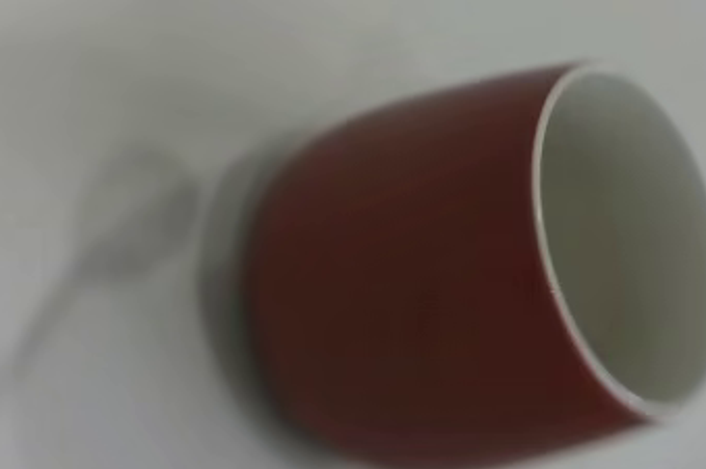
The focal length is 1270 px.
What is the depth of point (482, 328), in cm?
25.4
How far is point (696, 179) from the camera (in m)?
0.302
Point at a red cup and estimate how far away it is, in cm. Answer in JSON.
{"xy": [486, 274], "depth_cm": 25.0}
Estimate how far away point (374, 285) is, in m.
0.267
